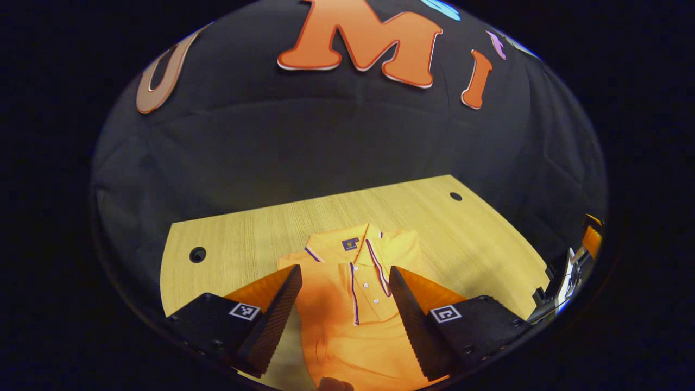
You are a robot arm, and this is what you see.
Can you tell if the point at (246, 119) is closer to the camera than the point at (415, 280)? Reply YES or NO.
Answer: NO
Which is at a greater distance from the camera, the point at (326, 284) or the point at (214, 196)?
Answer: the point at (214, 196)
Does the camera see the point at (267, 145) from a shorter distance than the point at (416, 220)? Reply YES or NO.
Answer: YES
Kindly provide the distance between the point at (416, 220) and the point at (246, 119). In cm, please.
Answer: around 53.5 cm
Give me the direct distance from the point at (415, 280) to the point at (348, 179). In cm, please.
Answer: around 44.7 cm
